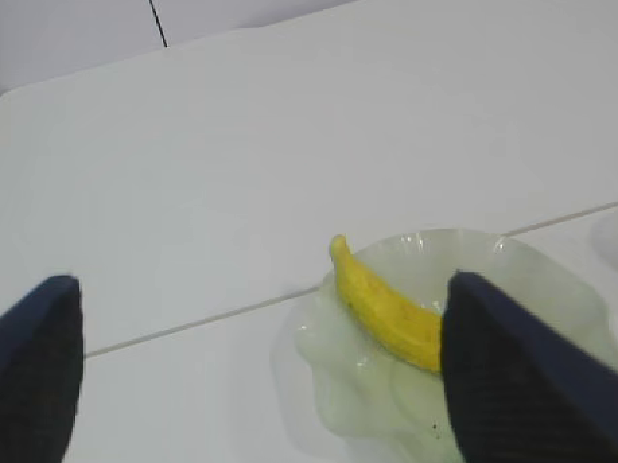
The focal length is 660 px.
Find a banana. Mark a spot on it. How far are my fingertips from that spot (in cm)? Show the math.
Where the fingertips would meet: pixel (261, 320), depth ≈ 12.0 cm
Banana: pixel (389, 310), depth ≈ 51.7 cm
Ahead = object depth − fingertip depth = 51.7 − 12.0 = 39.7 cm
Right of the fingertips ≈ 10.8 cm
Down from the fingertips ≈ 9.6 cm
Distance = √(ahead² + right² + down²) = √(39.7² + 10.8² + 9.6²) = 42.2 cm
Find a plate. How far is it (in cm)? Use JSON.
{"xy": [517, 264], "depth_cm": 52.4}
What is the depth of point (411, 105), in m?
0.816
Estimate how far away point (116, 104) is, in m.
0.988
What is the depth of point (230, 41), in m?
1.078
